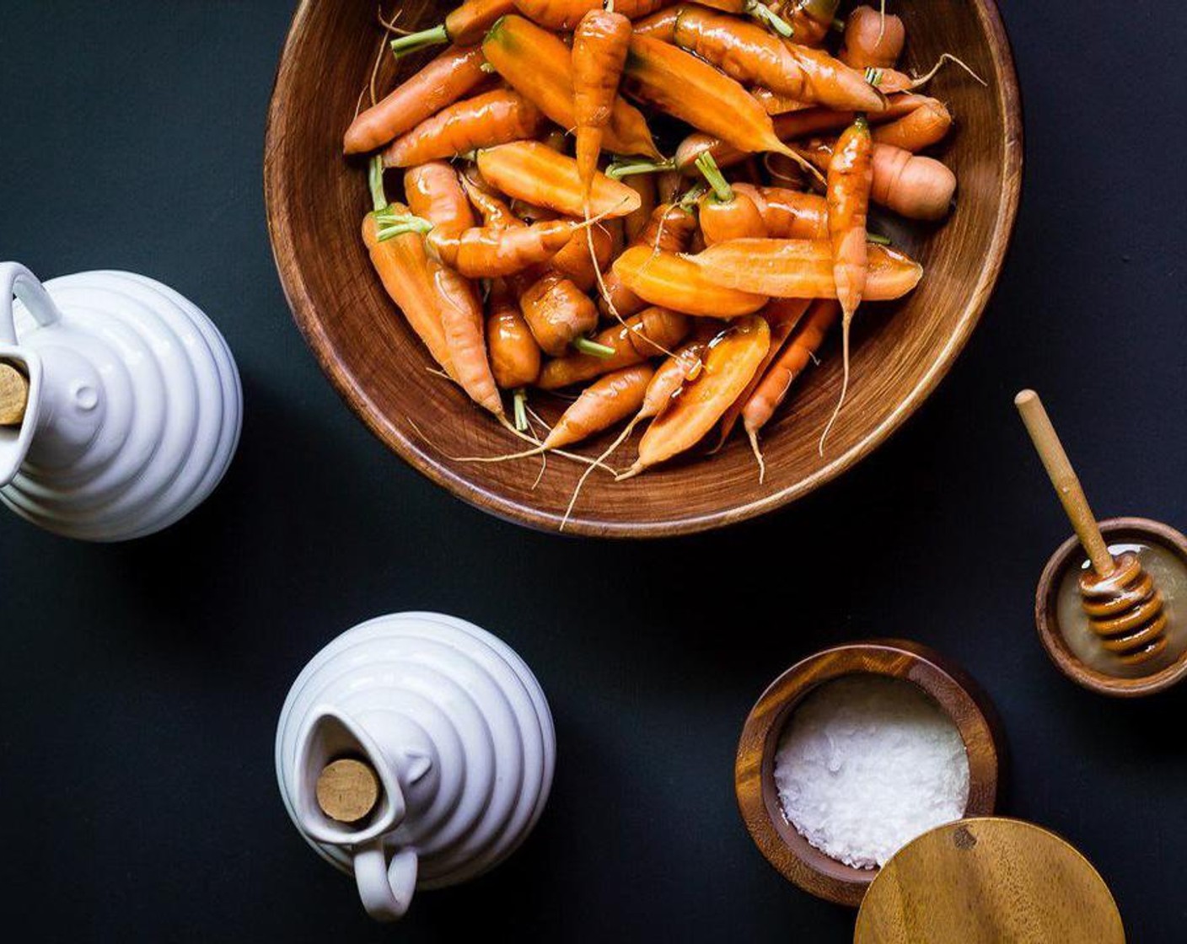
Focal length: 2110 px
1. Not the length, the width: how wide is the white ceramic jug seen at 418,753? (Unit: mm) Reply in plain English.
Edge to edge, the white ceramic jug seen at 418,753 spans 95 mm.
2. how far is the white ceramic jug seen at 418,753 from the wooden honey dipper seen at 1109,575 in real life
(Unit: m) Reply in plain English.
A string stretched from the wooden honey dipper seen at 1109,575 to the white ceramic jug seen at 418,753 would measure 0.241 m.
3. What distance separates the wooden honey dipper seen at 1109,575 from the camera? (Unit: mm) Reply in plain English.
Seen from the camera, the wooden honey dipper seen at 1109,575 lies at a depth of 717 mm.
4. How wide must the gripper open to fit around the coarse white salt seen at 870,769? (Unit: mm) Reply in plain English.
The true width of the coarse white salt seen at 870,769 is 67 mm.
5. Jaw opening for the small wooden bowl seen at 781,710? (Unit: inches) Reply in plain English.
The breadth of the small wooden bowl seen at 781,710 is about 3.6 in.
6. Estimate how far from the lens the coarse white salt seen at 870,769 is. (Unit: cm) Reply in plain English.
Seen from the camera, the coarse white salt seen at 870,769 lies at a depth of 76.1 cm.
